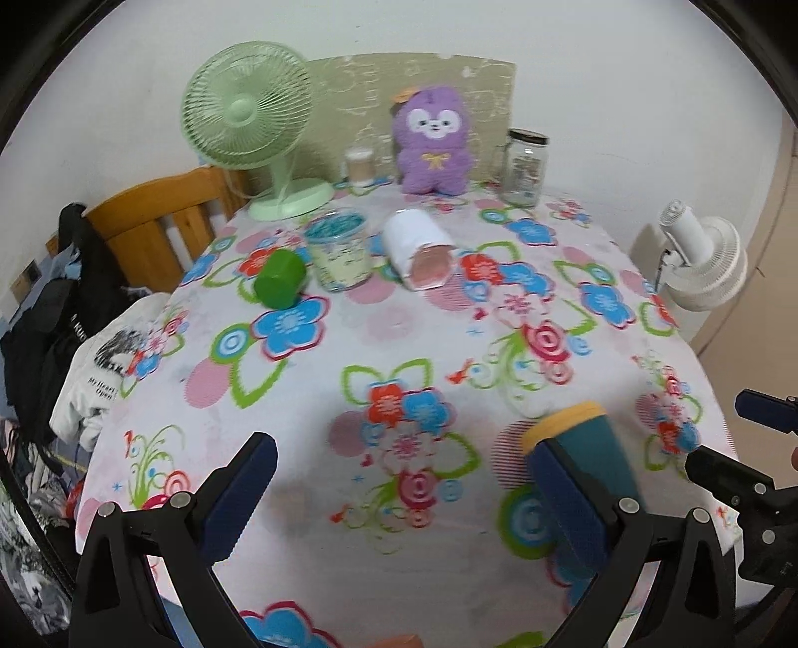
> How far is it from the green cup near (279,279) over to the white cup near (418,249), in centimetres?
14.3
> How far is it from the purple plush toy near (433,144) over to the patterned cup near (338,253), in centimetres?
32.7
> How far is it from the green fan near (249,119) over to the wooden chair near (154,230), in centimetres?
53.7
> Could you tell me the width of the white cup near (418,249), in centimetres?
6.7
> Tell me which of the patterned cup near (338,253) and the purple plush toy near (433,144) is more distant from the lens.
purple plush toy
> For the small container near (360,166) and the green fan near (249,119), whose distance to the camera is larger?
small container
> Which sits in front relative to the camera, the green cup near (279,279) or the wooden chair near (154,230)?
green cup
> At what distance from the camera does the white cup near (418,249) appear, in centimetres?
28.8
